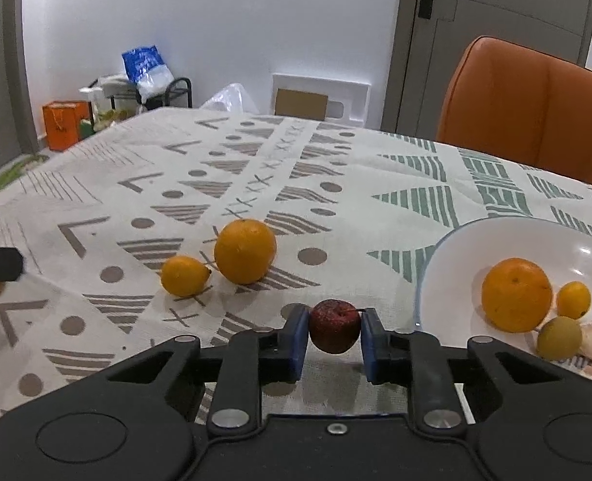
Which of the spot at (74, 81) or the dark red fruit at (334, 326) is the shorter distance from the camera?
Going with the dark red fruit at (334, 326).
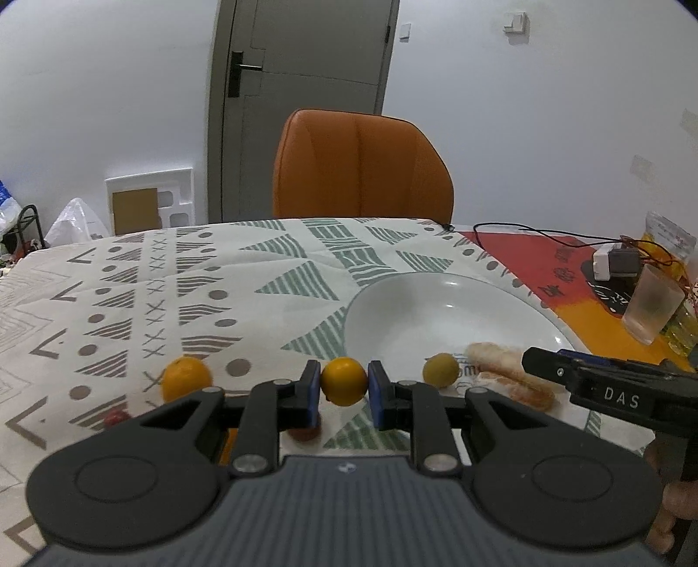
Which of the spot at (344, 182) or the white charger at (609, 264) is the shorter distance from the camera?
Going with the white charger at (609, 264).
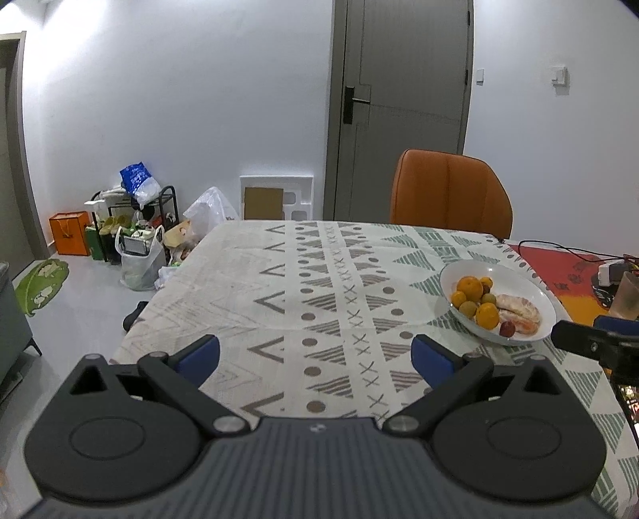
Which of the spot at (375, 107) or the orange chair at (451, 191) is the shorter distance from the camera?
Going with the orange chair at (451, 191).
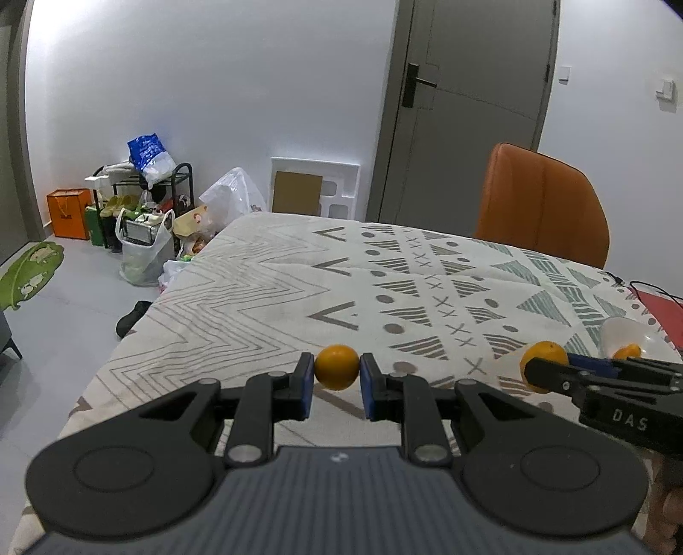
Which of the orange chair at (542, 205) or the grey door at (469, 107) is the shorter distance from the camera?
Going with the orange chair.
